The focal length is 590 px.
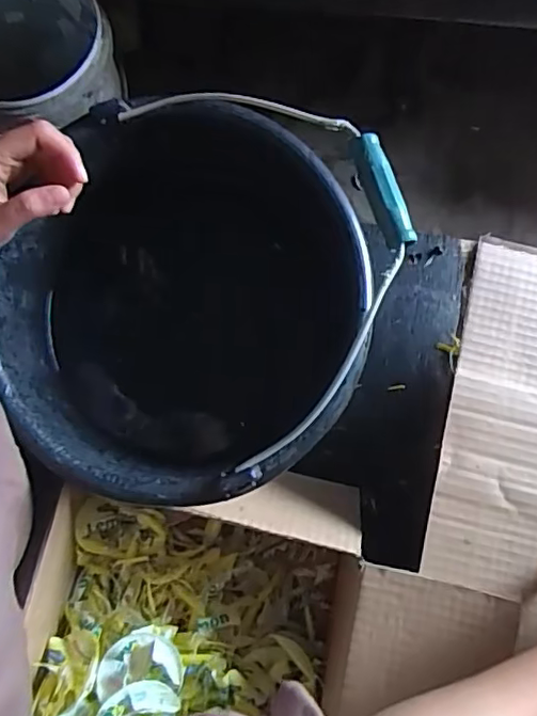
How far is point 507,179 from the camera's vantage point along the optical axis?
135.5cm

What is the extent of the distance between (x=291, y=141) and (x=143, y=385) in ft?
1.133

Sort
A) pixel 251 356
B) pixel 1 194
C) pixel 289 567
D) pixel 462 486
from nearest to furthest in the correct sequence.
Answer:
pixel 1 194
pixel 462 486
pixel 289 567
pixel 251 356

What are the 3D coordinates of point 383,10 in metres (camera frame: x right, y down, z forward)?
(0.237, -0.716, 1.180)

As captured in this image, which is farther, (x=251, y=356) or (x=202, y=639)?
(x=251, y=356)

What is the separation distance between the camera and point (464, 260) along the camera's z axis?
2.055ft

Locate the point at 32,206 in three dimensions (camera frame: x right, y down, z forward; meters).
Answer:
(-0.142, -0.091, 0.359)

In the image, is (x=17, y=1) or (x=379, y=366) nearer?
(x=379, y=366)

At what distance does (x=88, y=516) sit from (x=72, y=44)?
1.083m

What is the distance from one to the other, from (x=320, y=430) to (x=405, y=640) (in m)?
0.183

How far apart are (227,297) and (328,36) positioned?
0.901 meters

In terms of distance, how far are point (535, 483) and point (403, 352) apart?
0.196 m

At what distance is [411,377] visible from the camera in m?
0.613

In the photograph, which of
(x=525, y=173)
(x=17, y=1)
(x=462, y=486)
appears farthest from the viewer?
(x=525, y=173)

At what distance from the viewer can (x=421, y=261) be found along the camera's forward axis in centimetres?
62.7

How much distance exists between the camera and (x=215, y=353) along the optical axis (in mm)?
670

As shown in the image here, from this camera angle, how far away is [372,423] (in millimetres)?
607

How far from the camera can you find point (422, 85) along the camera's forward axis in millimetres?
1321

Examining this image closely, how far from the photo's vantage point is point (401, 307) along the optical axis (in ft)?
2.038

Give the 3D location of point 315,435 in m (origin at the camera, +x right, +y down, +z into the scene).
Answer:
(0.031, 0.050, 0.389)

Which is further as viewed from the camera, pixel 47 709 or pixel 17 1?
pixel 17 1

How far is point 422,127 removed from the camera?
136.2cm

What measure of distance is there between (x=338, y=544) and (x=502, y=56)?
1.218 m
